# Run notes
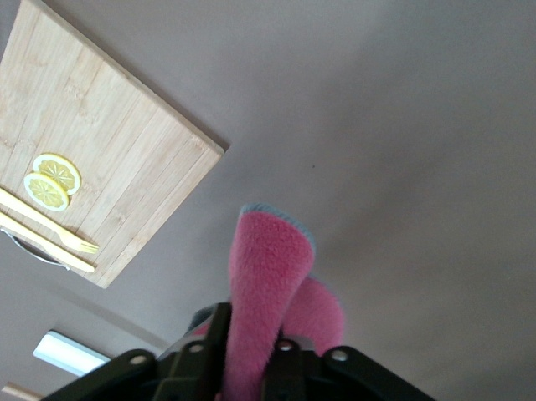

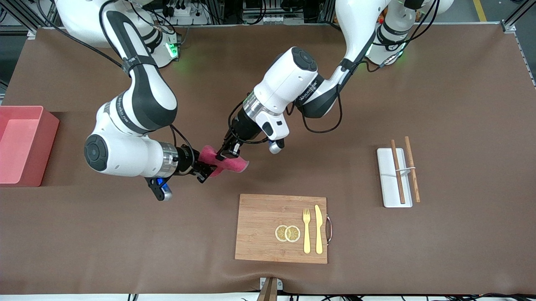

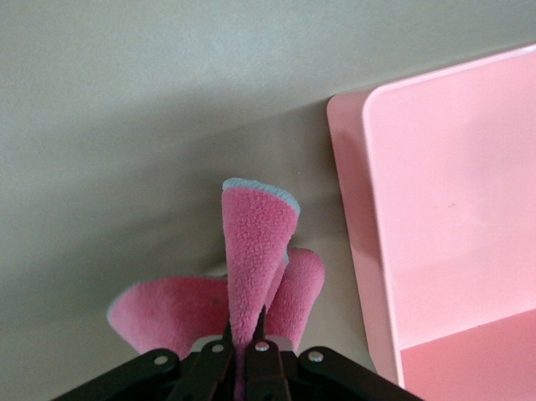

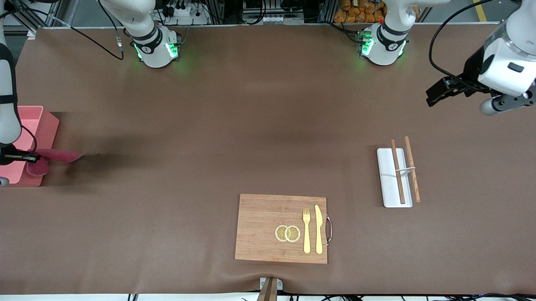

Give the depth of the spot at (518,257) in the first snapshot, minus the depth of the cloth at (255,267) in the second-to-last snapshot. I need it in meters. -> 0.271 m
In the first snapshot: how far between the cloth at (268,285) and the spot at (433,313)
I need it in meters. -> 0.458 m
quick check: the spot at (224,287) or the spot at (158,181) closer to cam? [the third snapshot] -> the spot at (224,287)
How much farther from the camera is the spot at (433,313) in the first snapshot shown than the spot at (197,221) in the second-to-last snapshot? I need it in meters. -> 0.199 m
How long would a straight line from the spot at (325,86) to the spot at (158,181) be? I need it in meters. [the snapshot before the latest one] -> 0.161 m
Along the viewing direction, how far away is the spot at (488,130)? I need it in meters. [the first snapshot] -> 0.334 m
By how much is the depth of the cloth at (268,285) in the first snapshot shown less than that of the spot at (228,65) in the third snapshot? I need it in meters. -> 0.119 m
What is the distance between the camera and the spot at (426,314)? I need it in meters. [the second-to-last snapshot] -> 0.365 m
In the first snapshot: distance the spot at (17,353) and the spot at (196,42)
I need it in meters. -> 0.795 m
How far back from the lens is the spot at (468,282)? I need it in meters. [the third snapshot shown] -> 0.358 m
